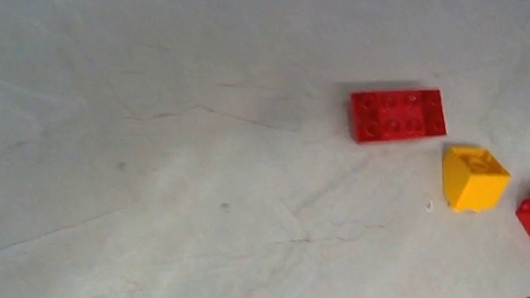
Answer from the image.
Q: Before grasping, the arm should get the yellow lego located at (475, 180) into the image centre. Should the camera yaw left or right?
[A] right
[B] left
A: A
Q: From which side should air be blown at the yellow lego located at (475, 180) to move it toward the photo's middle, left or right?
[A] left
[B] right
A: B
